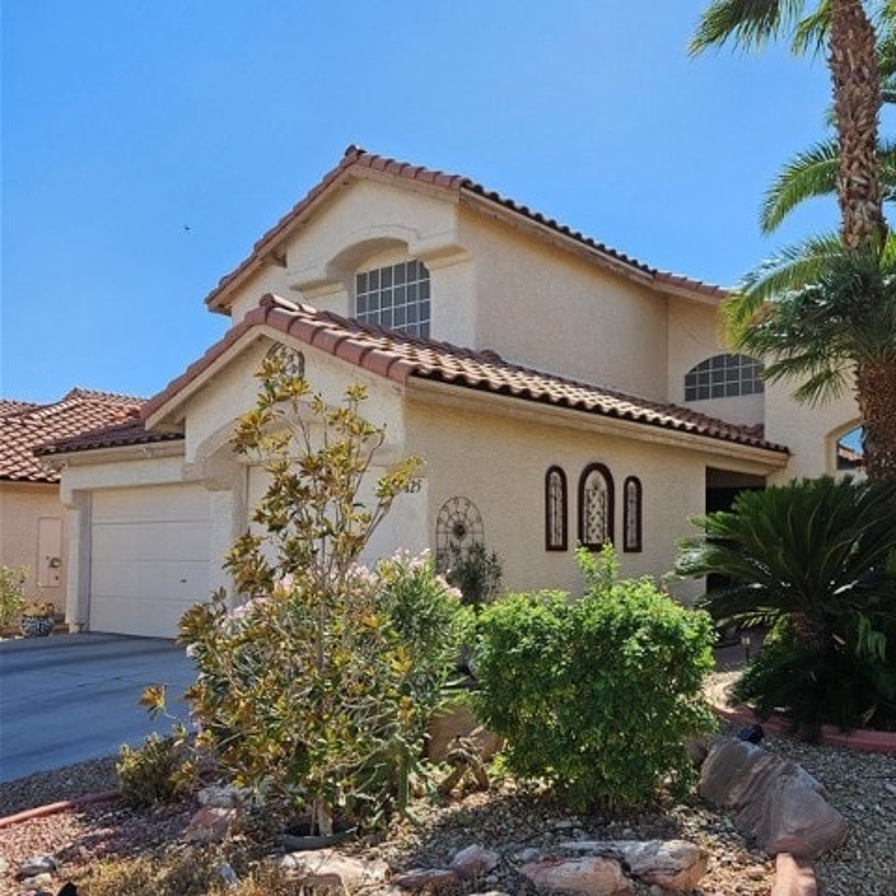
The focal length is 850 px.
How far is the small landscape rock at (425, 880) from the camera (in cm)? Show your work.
Endpoints: (392, 883), (457, 875)
Physical size ≈ 33.5 cm
Apparent size = √((457 − 392)² + (883 − 875)²) = 65 px
Distance = focal length × physical size / apparent size = 850 × 33.5 / 65 = 438.1 cm
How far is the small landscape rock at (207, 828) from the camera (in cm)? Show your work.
Endpoints: (186, 827), (235, 827)
Physical size ≈ 31.5 cm
Apparent size = 235 − 186 = 49 px
Distance = focal length × physical size / apparent size = 850 × 31.5 / 49 = 546.4 cm
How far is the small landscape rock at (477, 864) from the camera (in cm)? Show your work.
Endpoints: (450, 862), (499, 862)
Physical size ≈ 26.0 cm
Apparent size = 499 − 450 = 49 px
Distance = focal length × physical size / apparent size = 850 × 26.0 / 49 = 451.0 cm
